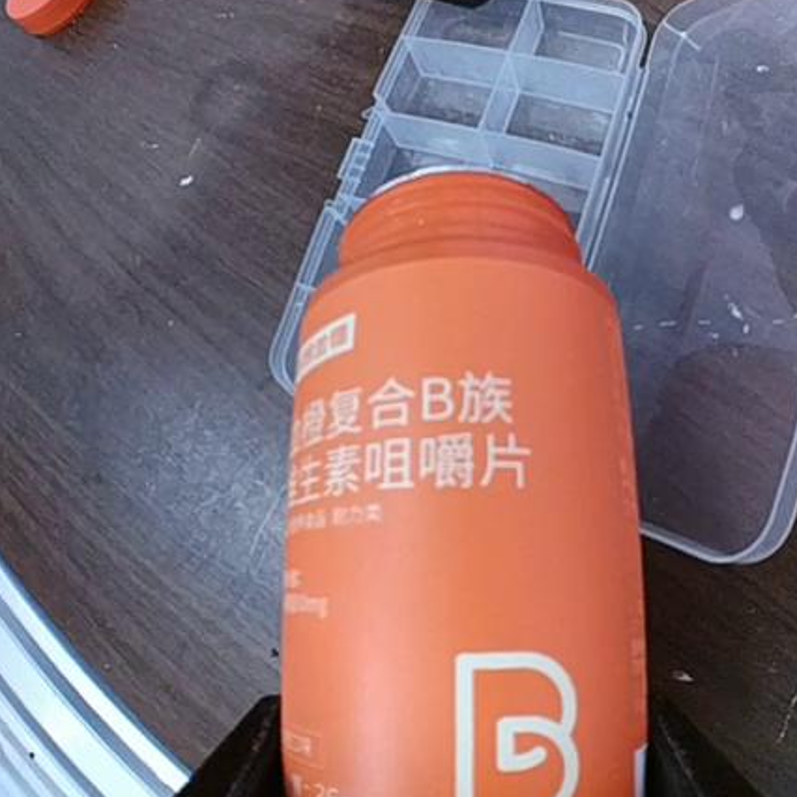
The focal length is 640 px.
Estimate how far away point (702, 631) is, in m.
0.140
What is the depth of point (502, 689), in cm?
6.3
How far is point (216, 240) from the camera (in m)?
0.183
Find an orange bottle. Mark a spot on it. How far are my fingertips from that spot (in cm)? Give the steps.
Where the fingertips would meet: pixel (462, 728), depth ≈ 9.2 cm
Orange bottle: pixel (466, 681), depth ≈ 6.3 cm
Forward = object depth - fingertip depth = 6.3 - 9.2 = -2.9 cm
Right of the fingertips ≈ 0.0 cm
Down from the fingertips ≈ -2.3 cm
Distance = √(forward² + right² + down²) = √((-2.9)² + 0.0² + (-2.3)²) = 3.7 cm
